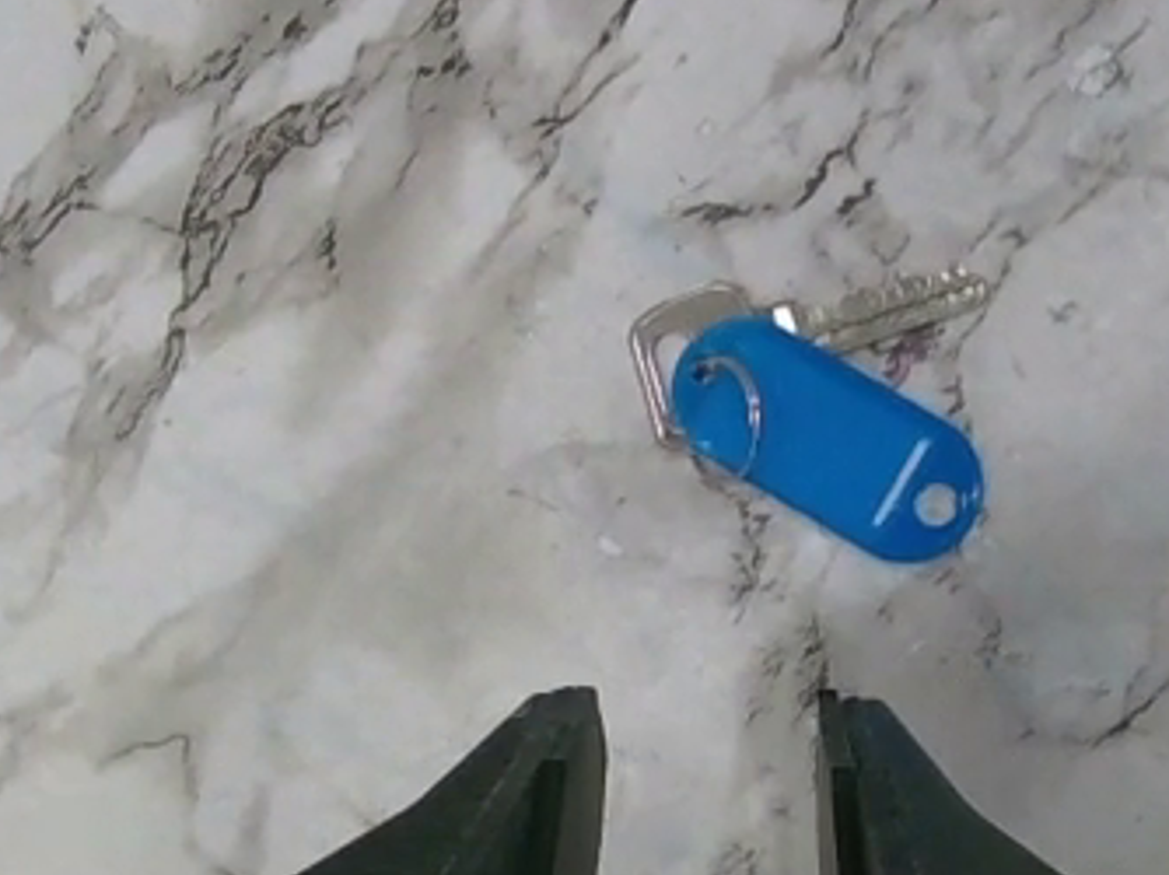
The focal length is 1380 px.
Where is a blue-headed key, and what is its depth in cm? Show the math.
Pixel: (771, 407)
Endpoints: (684, 357), (975, 524)
Apparent span = √((975 - 684)² + (524 - 357)²) = 336 px
Actual span ≈ 4.9 cm
Distance from the camera = focal length · actual span / apparent span = 1380 · 4.9 / 336 = 20.1 cm
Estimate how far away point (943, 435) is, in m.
0.20
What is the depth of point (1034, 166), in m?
0.20
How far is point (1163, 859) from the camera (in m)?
0.19
